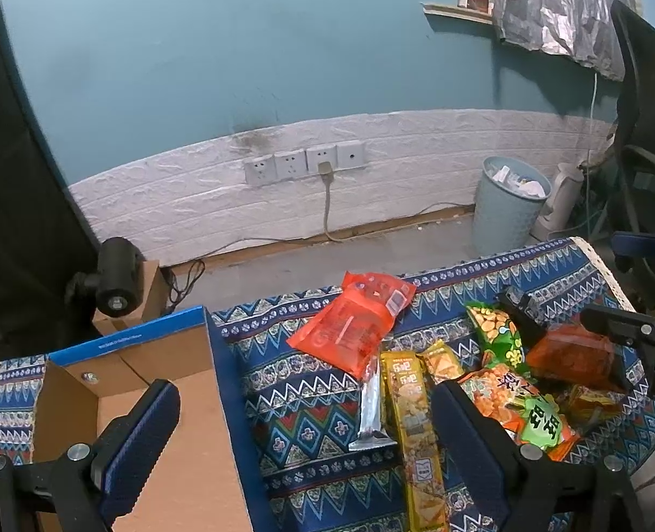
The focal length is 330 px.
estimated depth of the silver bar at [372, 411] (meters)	0.314
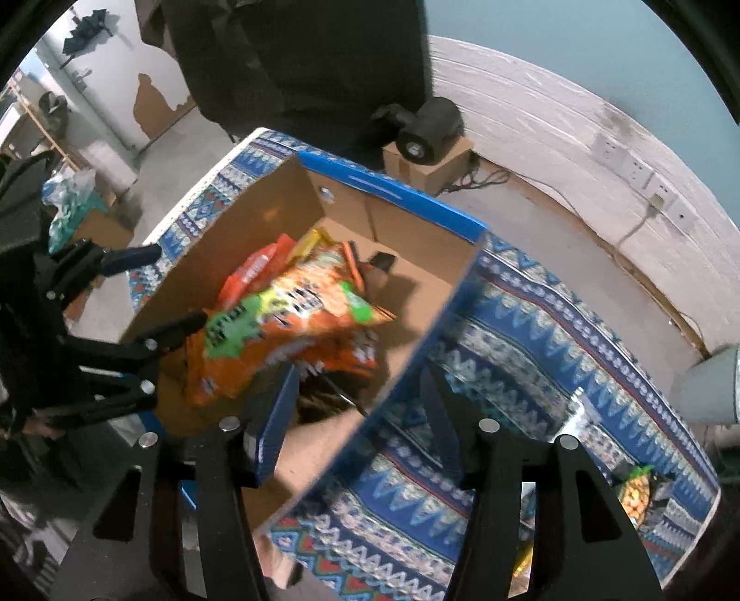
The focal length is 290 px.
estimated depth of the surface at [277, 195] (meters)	0.301
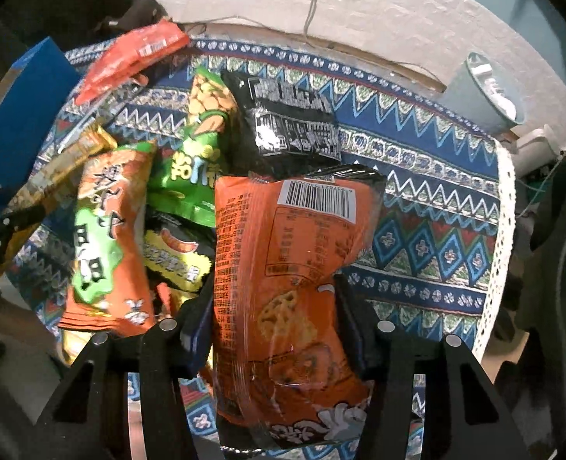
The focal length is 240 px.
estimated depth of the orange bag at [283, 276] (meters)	0.089
